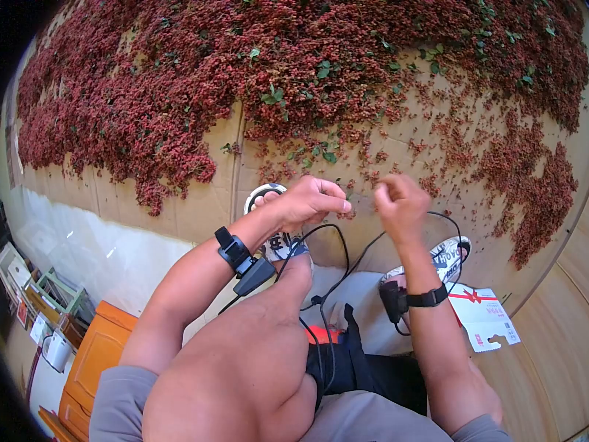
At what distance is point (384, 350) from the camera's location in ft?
2.581

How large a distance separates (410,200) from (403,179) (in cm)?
3.7

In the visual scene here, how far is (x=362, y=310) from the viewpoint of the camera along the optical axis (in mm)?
662

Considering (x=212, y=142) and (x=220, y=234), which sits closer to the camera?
(x=220, y=234)

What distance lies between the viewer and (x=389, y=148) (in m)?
0.408

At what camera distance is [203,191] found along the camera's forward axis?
1.553 ft

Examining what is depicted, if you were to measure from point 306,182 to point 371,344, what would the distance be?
724mm

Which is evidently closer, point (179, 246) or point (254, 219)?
point (254, 219)

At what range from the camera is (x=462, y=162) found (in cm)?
39.4

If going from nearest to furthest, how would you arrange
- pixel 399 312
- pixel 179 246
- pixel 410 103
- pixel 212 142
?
pixel 399 312
pixel 410 103
pixel 212 142
pixel 179 246

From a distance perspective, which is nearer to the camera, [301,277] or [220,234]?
[220,234]

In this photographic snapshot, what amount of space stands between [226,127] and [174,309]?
0.329 m

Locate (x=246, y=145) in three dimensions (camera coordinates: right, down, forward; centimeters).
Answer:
(-9.7, -14.5, 42.0)

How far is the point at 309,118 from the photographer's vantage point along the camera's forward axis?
0.385 meters

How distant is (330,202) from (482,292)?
28.67 inches

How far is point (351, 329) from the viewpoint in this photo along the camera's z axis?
456 millimetres

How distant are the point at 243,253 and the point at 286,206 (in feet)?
0.312

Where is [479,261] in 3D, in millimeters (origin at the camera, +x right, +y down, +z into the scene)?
(583, 126, 536)

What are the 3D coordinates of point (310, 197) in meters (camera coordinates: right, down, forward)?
(0.024, -0.035, 0.340)

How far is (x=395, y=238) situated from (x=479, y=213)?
367 millimetres

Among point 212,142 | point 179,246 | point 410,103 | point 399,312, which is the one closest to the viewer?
point 399,312

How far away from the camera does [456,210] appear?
0.463 m

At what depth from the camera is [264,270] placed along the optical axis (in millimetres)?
329
